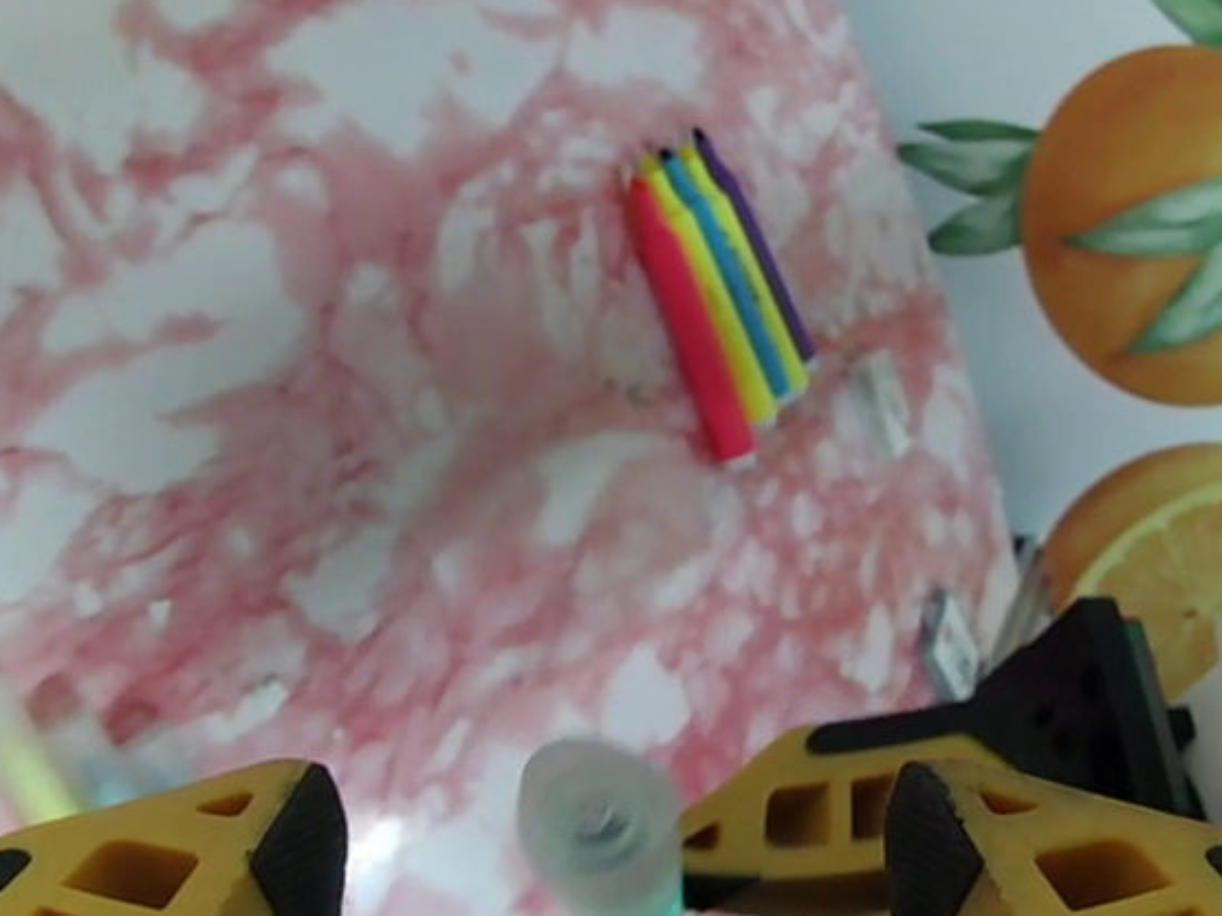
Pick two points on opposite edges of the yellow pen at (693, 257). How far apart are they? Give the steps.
Physical size ≈ 12.0 cm
Opposite edges: (649, 156), (768, 424)
Size in pixels = sqrt((768 - 649)^2 + (424 - 156)^2) = 293 px
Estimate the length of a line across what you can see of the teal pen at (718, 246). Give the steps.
Physical size ≈ 11.5 cm
Opposite edges: (673, 153), (790, 395)
Size in pixels = sqrt((790 - 673)^2 + (395 - 153)^2) = 269 px
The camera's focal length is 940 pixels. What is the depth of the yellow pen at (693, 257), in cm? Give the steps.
Depth = focal length * physical size / size in pixels = 940 * 12.0 / 293 = 38.5 cm
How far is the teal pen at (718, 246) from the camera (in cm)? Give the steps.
Depth = focal length * physical size / size in pixels = 940 * 11.5 / 269 = 40.2 cm
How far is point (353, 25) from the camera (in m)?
0.277
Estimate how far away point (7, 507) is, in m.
0.173
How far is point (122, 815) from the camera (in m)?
0.071
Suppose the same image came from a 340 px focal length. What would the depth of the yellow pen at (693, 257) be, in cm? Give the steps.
Depth = focal length * physical size / size in pixels = 340 * 12.0 / 293 = 13.9 cm
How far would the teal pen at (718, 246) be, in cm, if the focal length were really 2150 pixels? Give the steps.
Depth = focal length * physical size / size in pixels = 2150 * 11.5 / 269 = 91.9 cm
